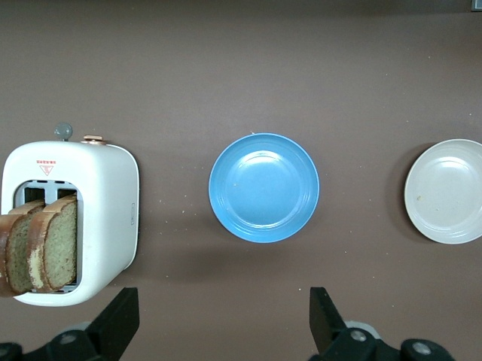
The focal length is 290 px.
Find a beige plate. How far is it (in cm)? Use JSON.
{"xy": [447, 191], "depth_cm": 55.8}
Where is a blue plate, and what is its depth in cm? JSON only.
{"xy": [263, 188], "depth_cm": 54.3}
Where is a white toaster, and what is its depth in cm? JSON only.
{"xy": [105, 188], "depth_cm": 39.6}
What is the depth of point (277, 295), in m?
0.567
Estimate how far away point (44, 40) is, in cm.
51.3
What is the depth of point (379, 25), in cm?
53.5
